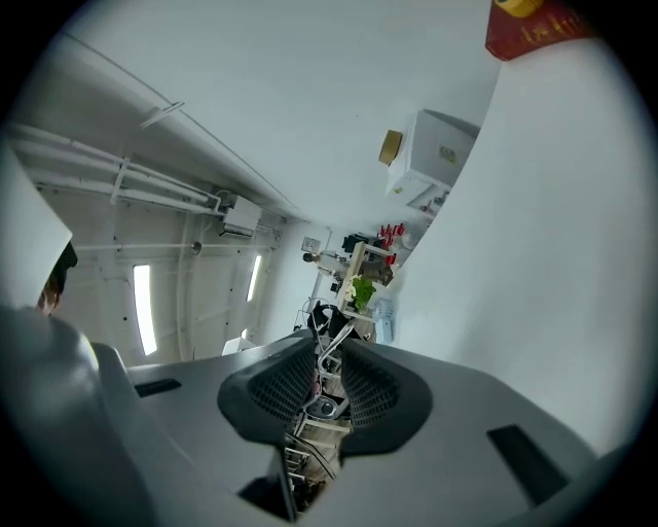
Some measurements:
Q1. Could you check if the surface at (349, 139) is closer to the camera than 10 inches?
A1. No

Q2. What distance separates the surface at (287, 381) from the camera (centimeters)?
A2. 7.3

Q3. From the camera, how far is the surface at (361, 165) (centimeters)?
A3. 100.5

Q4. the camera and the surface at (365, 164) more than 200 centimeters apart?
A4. No

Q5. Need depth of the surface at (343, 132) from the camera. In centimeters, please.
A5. 73.6

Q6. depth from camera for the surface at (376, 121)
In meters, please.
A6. 0.574

